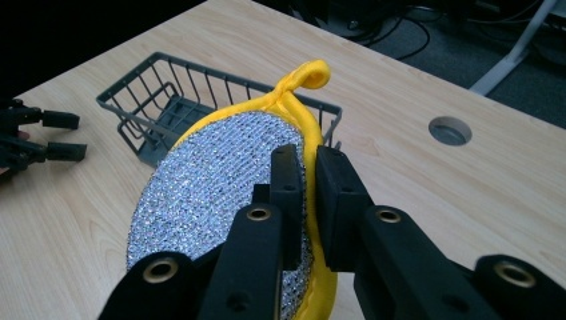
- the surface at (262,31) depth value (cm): 53.2
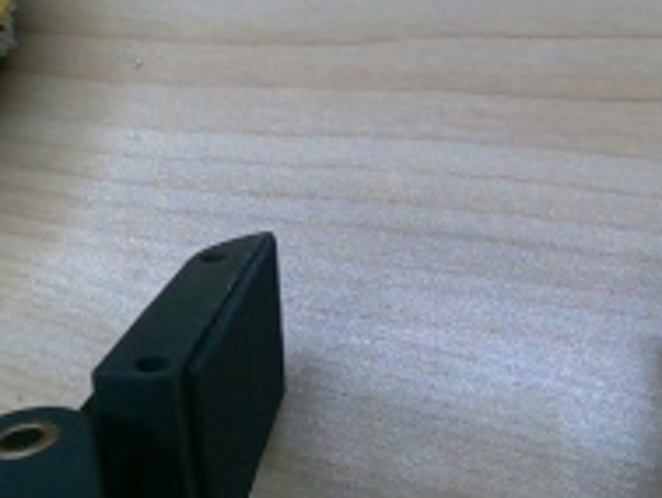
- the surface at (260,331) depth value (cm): 8.7
